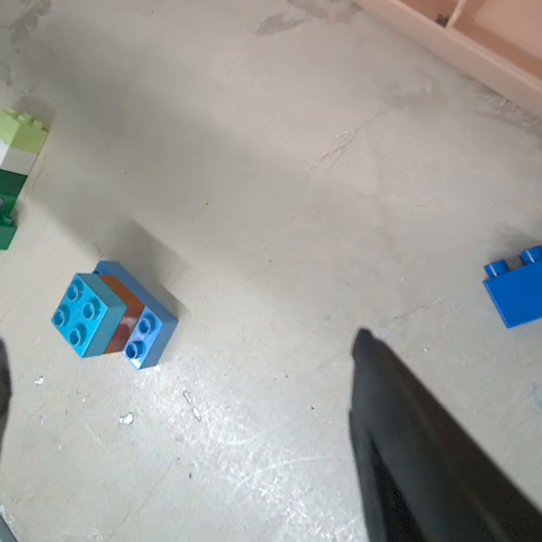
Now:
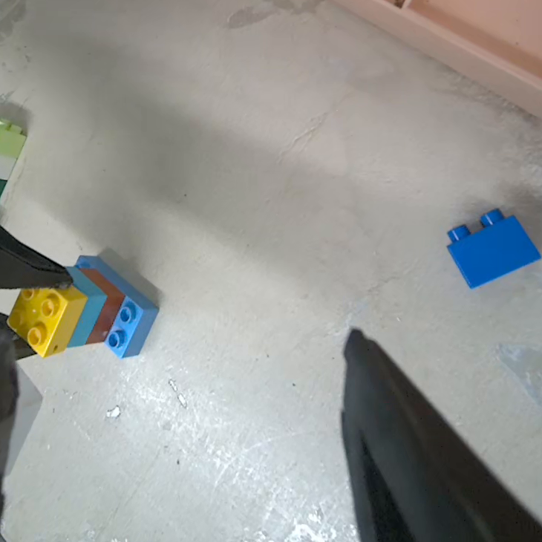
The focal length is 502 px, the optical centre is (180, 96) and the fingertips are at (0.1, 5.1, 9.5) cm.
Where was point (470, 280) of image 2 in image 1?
[507, 318]
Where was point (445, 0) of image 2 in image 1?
[493, 19]
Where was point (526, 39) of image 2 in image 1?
out of view
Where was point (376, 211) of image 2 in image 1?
[406, 236]
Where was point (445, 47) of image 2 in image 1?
[489, 70]
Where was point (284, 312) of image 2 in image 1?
[306, 333]
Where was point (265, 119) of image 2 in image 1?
[293, 131]
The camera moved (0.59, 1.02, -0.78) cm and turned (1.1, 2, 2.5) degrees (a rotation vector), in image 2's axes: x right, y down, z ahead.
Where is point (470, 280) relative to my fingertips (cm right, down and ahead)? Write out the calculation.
In image 1: (507, 318)
Lens distortion: small
Without the rotation = (507, 318) rotated by (-1.1, -2, -2.5) degrees = (495, 311)
Shift in y = 311 - 280 = 31 px
Pixels from centre = 311 - 96 = 215 px
Depth = (focal length * move down - pixels from centre * move ahead) / shift = (502 * 1.02 - 215 * (-0.78)) / 31 = (512.04 - (-167.7)) / 31 = 679.74 / 31 = 21.9 cm
Right of the camera ≈ 12.7 cm
Down from the camera ≈ 7.5 cm
Offset = (right, down, depth) - fingertips = (12.7, 7.5, 21.9) - (0.1, 5.1, 9.5) = (12.6, 2.4, 12.4) cm
Would the fingertips close on that exact spot? no
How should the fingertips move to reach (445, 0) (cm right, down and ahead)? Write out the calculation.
In image 1: (493, 19)
Lens distortion: small
Without the rotation = (493, 19) rotated by (-1.1, -2, -2.5) degrees = (465, 17)
Shift in x = 465 - 445 = 20 px
Pixels from centre = 465 - 180 = 285 px
Depth = (focal length * move right - pixels from centre * move ahead) / shift = (502 * 0.59 - 285 * (-0.78)) / 20 = (296.18 - (-222.3)) / 20 = 518.48 / 20 = 25.9 cm
Right of the camera ≈ 13.7 cm
Down from the camera ≈ -4.6 cm
Offset = (right, down, depth) - fingertips = (13.7, -4.6, 25.9) - (0.1, 5.1, 9.5) = (13.6, -9.7, 16.4) cm
Would the fingertips close on that exact spot? no
